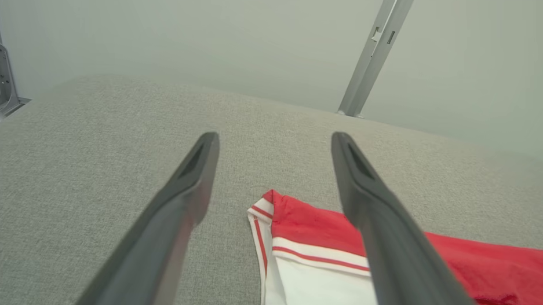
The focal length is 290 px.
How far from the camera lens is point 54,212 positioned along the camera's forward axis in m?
0.247

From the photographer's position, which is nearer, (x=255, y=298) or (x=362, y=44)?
(x=255, y=298)

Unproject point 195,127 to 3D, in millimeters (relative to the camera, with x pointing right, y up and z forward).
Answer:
(-105, 36, 386)

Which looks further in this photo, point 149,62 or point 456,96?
point 456,96

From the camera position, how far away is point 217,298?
0.752 ft

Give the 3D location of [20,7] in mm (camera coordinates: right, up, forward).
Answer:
(-643, 370, 647)

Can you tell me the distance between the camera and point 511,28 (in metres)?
0.719

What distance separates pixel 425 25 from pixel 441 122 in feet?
1.051

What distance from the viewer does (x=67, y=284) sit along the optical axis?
0.210 metres

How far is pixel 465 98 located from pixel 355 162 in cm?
94.8

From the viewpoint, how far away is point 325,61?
0.771m

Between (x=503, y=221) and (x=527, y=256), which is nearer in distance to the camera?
(x=527, y=256)

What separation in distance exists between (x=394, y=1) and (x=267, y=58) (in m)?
0.354

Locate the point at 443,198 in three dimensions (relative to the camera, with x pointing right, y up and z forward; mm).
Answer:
(230, -61, 386)

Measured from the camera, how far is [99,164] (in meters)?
0.300

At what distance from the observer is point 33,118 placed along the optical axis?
1.132 feet

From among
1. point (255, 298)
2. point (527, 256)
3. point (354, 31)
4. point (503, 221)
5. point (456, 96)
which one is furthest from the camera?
point (456, 96)

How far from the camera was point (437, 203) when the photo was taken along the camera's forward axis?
14.83 inches

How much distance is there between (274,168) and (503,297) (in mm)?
251

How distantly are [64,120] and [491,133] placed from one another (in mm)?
1123

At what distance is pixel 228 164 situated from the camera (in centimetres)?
34.1

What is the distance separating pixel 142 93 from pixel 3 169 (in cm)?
21.1

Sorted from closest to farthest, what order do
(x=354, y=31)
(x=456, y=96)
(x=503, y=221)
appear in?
(x=503, y=221) < (x=354, y=31) < (x=456, y=96)
